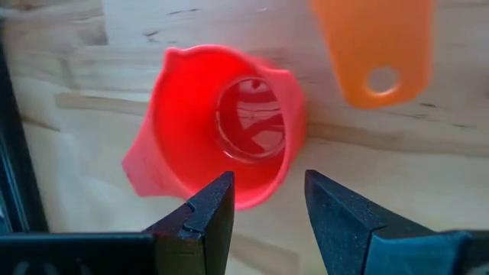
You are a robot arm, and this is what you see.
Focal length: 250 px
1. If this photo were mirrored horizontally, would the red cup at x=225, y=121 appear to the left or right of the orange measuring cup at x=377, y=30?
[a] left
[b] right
[b]
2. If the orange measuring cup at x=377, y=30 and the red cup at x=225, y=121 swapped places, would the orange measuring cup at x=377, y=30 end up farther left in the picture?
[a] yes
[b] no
[a]
